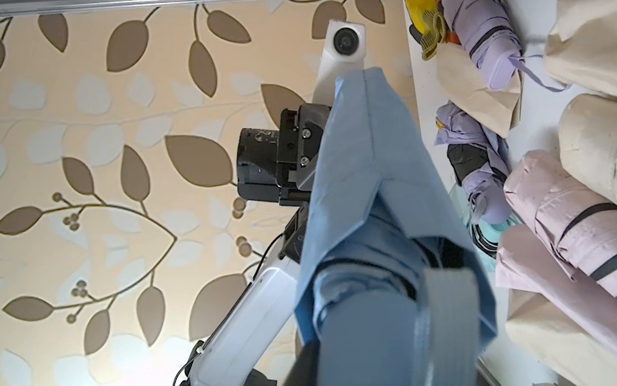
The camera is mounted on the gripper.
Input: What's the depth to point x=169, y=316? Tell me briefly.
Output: The distance from the camera to point x=169, y=316 is 90.0 cm.
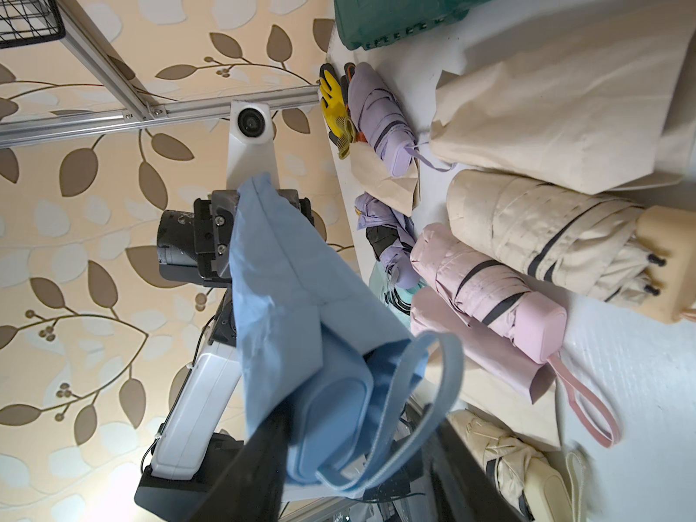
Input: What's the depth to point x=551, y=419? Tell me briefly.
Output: The distance from the camera to point x=551, y=419 is 25.3 cm.
